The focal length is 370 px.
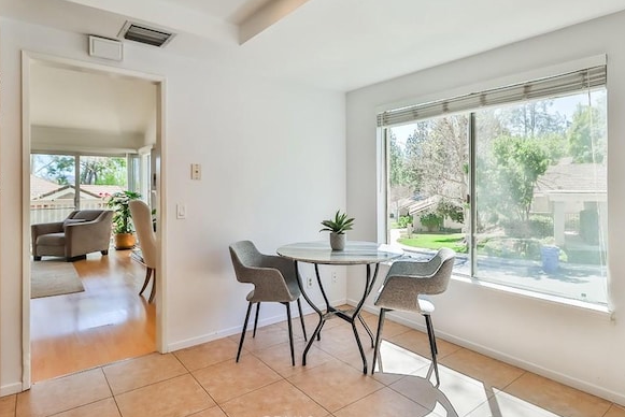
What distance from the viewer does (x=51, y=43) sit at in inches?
89.5

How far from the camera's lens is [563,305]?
2.40m

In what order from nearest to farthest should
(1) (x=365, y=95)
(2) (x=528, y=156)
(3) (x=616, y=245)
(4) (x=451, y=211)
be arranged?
(3) (x=616, y=245)
(2) (x=528, y=156)
(4) (x=451, y=211)
(1) (x=365, y=95)

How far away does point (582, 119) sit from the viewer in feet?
7.79

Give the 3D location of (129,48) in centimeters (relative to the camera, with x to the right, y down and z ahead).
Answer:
(-129, -113, 254)

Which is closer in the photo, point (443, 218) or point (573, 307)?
point (573, 307)

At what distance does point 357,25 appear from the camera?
2.27 metres

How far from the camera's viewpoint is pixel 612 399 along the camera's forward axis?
221 centimetres

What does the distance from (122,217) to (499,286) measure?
6.96 meters

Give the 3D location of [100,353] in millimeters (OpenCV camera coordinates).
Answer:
(-1616, 1102, 2772)

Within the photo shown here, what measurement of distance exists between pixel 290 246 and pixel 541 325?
5.98ft

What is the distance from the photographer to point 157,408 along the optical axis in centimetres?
207

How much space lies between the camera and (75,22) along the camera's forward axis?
2174 mm

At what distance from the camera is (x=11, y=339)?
2.19 m

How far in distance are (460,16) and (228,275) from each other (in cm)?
251

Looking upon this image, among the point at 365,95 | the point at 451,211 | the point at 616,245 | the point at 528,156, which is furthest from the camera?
the point at 365,95

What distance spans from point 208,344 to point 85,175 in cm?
622

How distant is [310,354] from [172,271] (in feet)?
4.01

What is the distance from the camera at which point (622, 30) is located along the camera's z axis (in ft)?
7.02

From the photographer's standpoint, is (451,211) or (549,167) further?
(451,211)

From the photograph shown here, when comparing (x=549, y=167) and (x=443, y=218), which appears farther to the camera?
(x=443, y=218)

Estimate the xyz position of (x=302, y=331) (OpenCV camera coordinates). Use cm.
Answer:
(-9, 106, 318)

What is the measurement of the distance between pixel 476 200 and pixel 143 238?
3228mm
